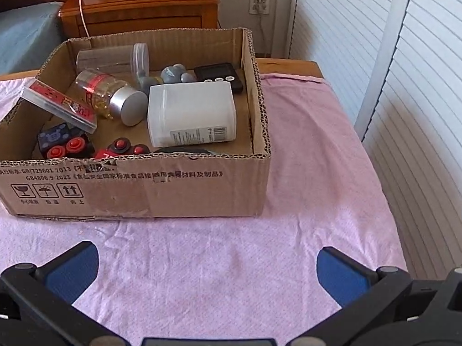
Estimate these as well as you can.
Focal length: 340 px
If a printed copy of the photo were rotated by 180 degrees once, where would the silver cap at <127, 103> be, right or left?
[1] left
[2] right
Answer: 2
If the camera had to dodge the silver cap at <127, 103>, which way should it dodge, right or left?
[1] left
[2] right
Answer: 2
